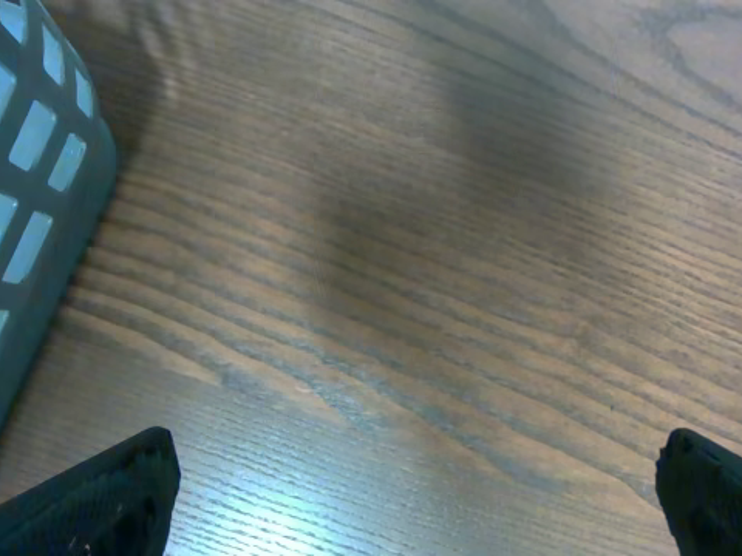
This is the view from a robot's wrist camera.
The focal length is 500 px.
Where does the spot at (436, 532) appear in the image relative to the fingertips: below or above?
below

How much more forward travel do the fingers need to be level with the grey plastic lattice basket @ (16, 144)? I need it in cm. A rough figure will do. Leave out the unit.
9

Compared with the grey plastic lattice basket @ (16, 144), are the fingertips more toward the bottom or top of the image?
bottom

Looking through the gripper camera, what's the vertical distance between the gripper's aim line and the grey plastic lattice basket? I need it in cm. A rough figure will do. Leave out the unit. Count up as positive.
4

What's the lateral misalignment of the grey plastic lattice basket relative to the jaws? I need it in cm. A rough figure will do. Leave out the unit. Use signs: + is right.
-12

